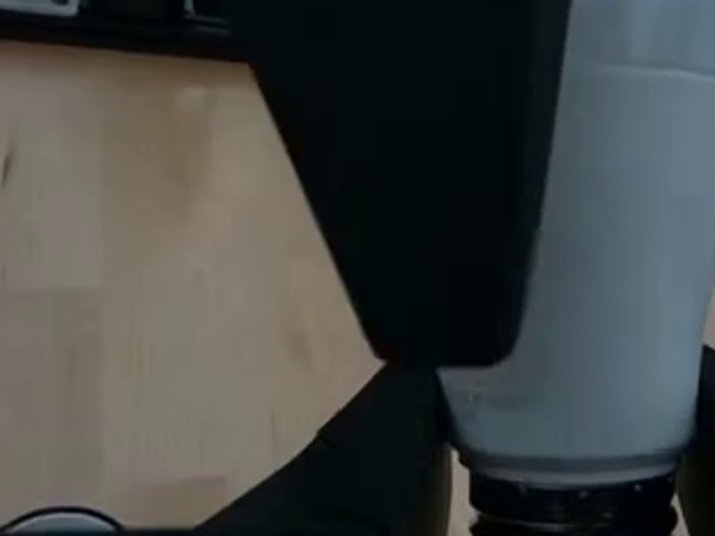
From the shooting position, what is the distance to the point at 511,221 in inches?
2.31

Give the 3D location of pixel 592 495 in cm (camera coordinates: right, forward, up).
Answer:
(2.7, 8.3, -2.6)

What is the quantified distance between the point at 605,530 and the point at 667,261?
0.03 metres

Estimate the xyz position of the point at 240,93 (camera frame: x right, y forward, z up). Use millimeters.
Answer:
(-75, 507, 115)

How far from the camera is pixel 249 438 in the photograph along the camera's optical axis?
0.32 m

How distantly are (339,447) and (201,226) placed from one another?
34.7cm

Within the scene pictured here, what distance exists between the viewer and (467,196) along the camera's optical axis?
0.188 ft

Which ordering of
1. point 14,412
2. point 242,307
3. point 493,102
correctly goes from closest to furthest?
point 493,102 < point 14,412 < point 242,307

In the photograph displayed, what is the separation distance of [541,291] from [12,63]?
1.566 ft

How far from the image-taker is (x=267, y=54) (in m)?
0.06

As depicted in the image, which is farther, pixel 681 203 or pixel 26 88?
pixel 26 88

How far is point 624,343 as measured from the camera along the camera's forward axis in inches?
3.18

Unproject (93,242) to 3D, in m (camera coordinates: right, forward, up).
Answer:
(-0.126, 0.389, 0.013)

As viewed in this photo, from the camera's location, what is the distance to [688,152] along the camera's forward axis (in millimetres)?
77

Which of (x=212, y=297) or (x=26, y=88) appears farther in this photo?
(x=26, y=88)

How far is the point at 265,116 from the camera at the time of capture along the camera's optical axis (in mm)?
495

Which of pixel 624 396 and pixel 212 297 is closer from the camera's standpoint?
pixel 624 396

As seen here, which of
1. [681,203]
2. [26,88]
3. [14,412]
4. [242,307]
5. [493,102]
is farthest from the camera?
[26,88]

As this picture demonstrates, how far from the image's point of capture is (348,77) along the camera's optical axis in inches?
2.28

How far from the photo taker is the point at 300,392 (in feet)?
1.13

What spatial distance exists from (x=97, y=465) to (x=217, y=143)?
217mm

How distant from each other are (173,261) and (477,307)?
0.34m

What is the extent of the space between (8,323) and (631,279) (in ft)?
1.05
